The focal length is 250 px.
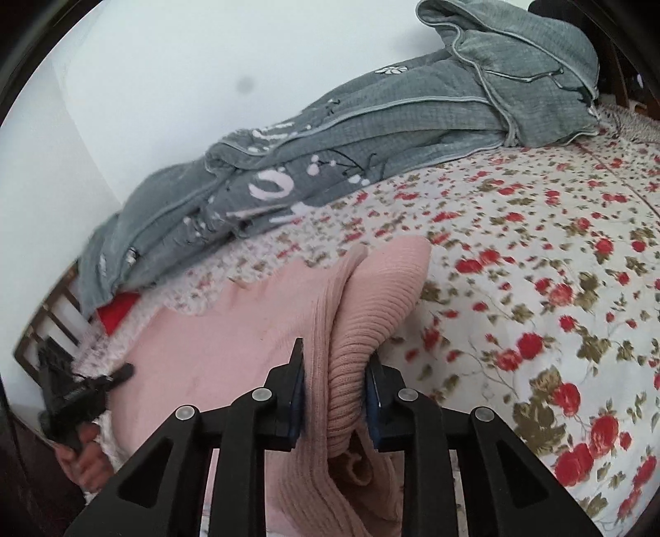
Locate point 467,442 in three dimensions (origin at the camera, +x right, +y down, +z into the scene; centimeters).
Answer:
(4.1, 5.0, 5.9)

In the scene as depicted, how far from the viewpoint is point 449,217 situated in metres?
0.257

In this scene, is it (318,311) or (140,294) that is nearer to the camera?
(318,311)

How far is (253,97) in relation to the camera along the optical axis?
63.3 centimetres

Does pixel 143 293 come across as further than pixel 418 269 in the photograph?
Yes

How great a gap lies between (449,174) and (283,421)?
393 millimetres

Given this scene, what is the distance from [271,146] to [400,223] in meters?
0.385

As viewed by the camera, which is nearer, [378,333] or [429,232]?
[378,333]

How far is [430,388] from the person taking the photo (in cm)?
13.0

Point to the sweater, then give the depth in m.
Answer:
(371, 314), 0.114 m

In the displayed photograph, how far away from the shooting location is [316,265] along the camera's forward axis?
1.059 feet

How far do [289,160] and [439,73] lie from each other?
34.1cm

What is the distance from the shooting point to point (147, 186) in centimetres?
60.3

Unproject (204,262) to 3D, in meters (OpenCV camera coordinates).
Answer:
(-0.347, -0.050, 0.615)

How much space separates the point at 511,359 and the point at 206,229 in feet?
2.057

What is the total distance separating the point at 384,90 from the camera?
0.361 m

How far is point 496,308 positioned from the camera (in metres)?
0.143

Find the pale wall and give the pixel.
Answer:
(165, 83)

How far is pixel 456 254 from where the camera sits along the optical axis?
0.206 meters

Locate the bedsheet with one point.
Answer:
[557, 256]
